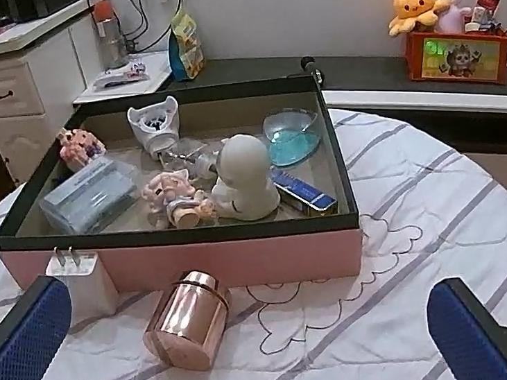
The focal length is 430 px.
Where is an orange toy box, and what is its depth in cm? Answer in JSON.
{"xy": [460, 57], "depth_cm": 115.1}
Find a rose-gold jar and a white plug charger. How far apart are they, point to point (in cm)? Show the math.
Rose-gold jar: pixel (189, 324), depth ≈ 23.9 cm
White plug charger: pixel (89, 283), depth ≈ 27.4 cm
Difference across the image ≈ 7.6 cm
Depth difference = 27.4 - 23.9 = 3.5 cm
Straight-line distance = √(difference across the image² + depth difference²) = √(7.6² + 3.5²) = 8.4 cm
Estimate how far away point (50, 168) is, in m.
0.395
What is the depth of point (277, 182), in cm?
36.9
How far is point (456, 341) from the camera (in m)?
0.088
